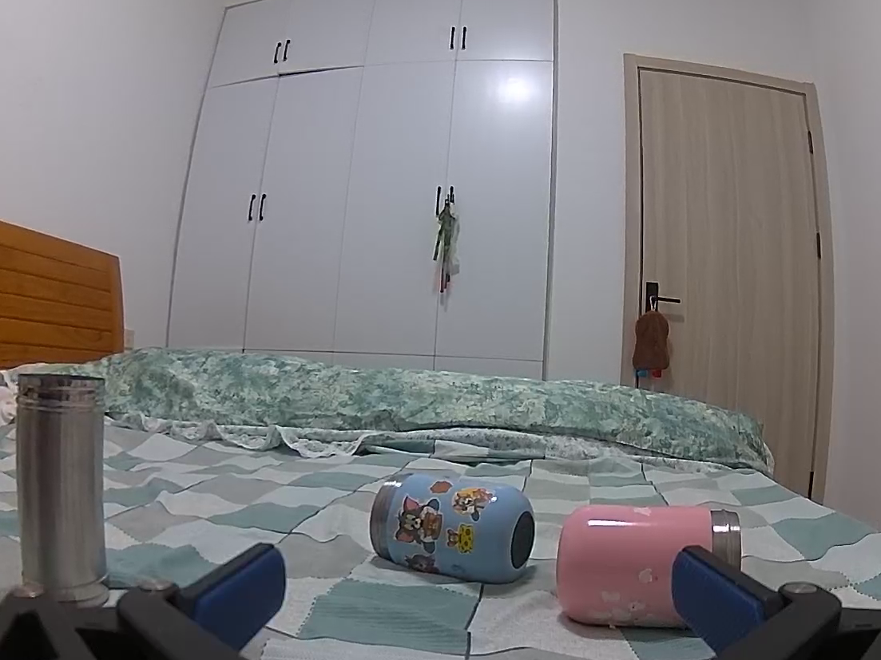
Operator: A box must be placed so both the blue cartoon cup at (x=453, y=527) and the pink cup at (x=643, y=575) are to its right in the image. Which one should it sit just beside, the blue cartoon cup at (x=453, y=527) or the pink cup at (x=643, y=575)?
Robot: the blue cartoon cup
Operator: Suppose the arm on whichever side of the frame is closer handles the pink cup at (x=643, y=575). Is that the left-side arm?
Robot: no
